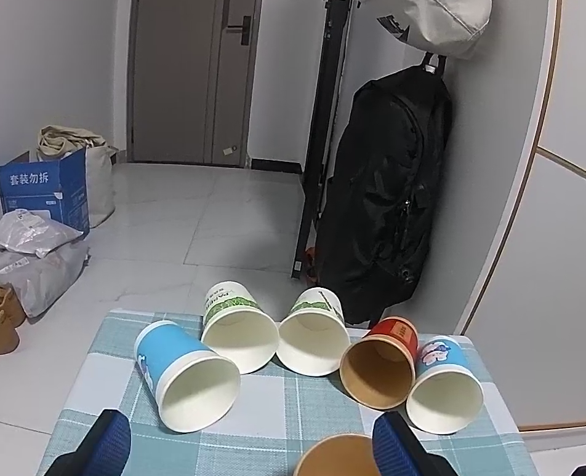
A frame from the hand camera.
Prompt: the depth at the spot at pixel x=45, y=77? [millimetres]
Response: 1353 millimetres.

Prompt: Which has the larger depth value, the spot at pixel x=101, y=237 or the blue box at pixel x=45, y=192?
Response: The spot at pixel x=101, y=237.

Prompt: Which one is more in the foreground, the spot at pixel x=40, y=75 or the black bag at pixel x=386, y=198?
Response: The black bag at pixel x=386, y=198.

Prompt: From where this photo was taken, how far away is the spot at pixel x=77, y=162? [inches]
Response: 50.1 inches.

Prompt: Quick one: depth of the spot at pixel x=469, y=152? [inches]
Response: 21.6 inches.

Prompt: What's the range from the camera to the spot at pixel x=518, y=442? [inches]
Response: 11.6 inches.

